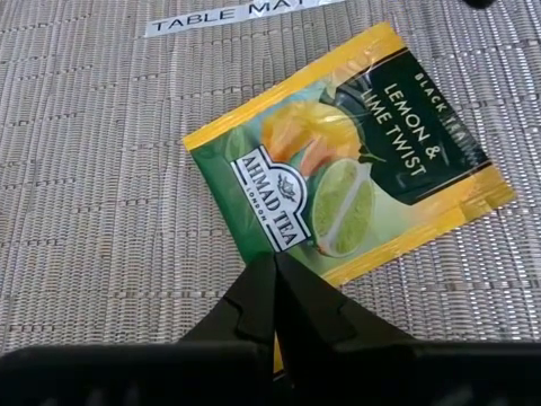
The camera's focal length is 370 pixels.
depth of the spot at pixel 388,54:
12.2 cm.
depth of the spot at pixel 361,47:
12.4 cm.
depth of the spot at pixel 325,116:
11.9 cm.
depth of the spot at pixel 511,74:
15.2 cm.
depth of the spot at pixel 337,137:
11.7 cm.
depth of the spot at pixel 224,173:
11.9 cm.
